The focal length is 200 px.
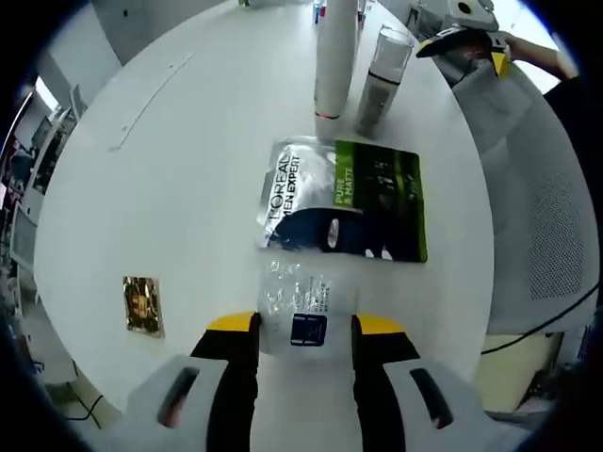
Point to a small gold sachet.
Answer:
(141, 303)

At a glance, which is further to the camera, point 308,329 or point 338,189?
point 338,189

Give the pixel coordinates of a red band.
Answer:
[322,12]

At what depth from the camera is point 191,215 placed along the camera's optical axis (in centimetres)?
17.0

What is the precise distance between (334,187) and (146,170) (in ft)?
0.754

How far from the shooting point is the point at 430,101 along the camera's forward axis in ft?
0.742

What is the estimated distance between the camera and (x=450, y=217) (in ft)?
0.566

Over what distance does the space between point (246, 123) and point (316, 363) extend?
25.3cm

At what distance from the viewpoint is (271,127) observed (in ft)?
0.649

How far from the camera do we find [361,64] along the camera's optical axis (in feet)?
0.808

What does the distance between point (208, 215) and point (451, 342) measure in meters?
0.278

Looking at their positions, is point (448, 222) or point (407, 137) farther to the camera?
point (407, 137)

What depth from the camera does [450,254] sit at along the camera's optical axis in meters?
0.162

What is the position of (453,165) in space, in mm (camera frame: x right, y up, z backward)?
(188, 76, -192)

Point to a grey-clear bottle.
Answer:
[381, 80]

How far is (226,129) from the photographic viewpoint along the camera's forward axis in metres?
0.198

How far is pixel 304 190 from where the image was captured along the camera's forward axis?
0.574 feet

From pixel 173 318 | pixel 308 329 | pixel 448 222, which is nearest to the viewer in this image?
pixel 308 329

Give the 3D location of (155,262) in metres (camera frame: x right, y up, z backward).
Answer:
(-0.150, -0.037, -0.157)

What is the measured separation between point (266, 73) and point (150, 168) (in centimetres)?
21.2

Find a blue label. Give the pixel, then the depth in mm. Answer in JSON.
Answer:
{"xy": [308, 330], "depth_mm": 114}

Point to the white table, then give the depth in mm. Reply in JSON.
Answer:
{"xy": [188, 160], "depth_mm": 187}
